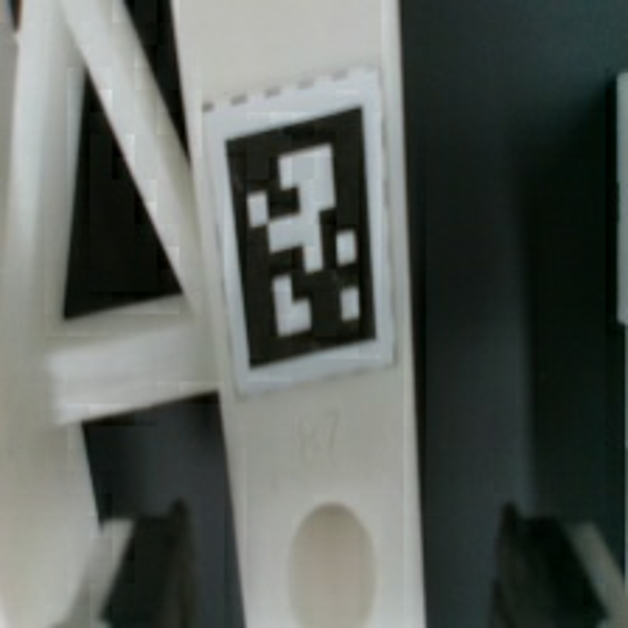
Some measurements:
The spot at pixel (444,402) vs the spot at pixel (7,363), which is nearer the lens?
spot at pixel (7,363)
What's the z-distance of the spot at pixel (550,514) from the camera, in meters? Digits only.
0.105
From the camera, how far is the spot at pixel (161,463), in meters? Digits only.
0.102
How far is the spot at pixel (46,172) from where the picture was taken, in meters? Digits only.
0.075
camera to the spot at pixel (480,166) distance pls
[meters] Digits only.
0.093
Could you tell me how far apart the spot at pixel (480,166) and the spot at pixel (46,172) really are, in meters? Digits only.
0.082
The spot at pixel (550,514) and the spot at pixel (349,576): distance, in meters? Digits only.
0.054
